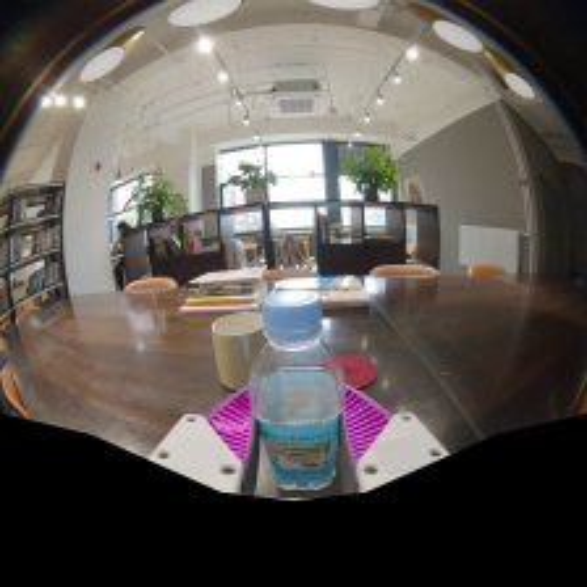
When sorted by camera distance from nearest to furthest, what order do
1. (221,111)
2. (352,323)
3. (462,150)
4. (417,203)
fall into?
(352,323) → (417,203) → (462,150) → (221,111)

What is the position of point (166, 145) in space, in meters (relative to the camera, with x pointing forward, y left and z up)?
(4.756, 3.686, 4.250)

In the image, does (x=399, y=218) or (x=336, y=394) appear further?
(x=399, y=218)

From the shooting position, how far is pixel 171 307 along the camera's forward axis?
686 mm

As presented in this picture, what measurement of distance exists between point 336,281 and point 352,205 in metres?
1.28

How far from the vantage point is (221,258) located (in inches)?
69.92

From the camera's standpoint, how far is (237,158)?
558.3cm

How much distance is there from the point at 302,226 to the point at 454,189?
12.574ft

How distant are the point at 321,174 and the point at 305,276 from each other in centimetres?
566.4

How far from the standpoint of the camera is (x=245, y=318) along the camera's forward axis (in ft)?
1.14

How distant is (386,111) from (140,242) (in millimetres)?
5874

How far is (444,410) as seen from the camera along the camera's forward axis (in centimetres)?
20.6

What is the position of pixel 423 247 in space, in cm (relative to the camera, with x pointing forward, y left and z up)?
(198.9, -128.1, 44.9)

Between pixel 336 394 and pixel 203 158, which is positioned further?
pixel 203 158

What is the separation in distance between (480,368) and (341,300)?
39.3 cm

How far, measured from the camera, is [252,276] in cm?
68.0

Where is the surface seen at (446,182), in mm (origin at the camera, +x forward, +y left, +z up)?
(3348, -3009, 2182)

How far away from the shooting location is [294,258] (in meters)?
1.88

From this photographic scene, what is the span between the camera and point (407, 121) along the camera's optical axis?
3.86 m

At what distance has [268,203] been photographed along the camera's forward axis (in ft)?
5.56

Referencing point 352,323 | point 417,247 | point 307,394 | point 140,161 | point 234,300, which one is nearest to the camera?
point 307,394

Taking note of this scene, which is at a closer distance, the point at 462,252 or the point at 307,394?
the point at 307,394

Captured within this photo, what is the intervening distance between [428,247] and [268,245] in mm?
1487
